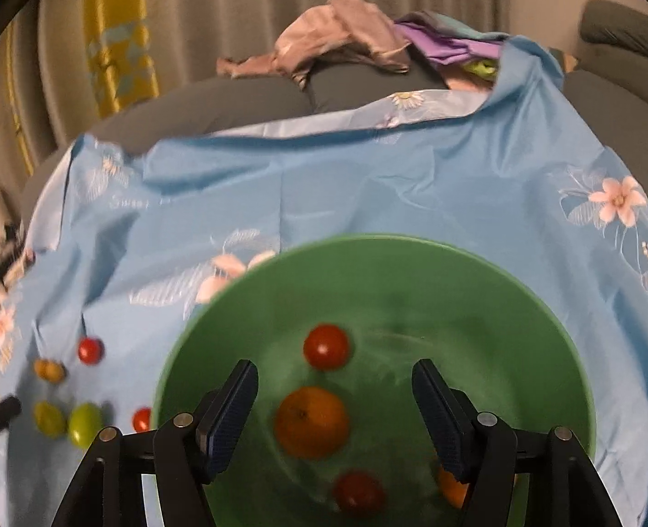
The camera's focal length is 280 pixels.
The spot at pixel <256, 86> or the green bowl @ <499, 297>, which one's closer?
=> The green bowl @ <499, 297> is closer.
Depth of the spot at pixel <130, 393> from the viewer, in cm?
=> I'd estimate 18.1 cm.
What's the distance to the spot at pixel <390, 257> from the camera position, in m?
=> Close to 0.170 m.
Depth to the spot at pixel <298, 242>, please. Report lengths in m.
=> Its depth is about 0.294 m.
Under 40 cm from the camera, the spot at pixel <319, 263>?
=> yes
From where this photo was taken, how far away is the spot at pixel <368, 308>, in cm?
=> That's 18.4 cm.
